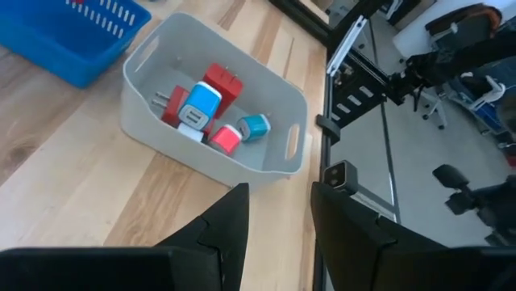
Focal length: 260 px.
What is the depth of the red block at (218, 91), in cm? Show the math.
True span ≈ 4.4 cm
Endpoints: (203, 78), (232, 102)
Apparent span = √((232 - 203)² + (102 - 78)²) = 38 px
Distance = focal length · true span / apparent span = 260 · 4.4 / 38 = 30.1 cm
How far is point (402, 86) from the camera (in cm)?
72.8
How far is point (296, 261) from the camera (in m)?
0.320
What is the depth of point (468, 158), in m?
3.731
